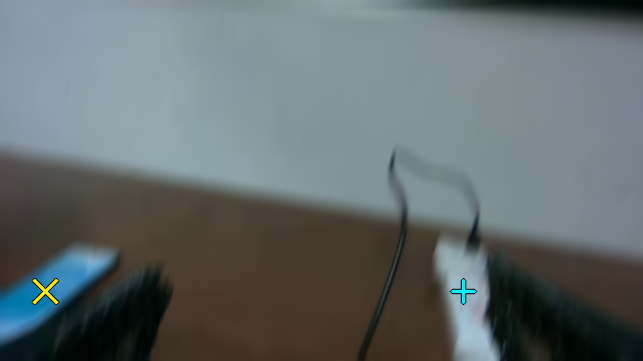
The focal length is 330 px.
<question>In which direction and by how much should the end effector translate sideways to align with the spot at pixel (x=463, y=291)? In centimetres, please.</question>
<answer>right by 17.9</answer>
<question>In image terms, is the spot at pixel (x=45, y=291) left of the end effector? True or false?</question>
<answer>true</answer>
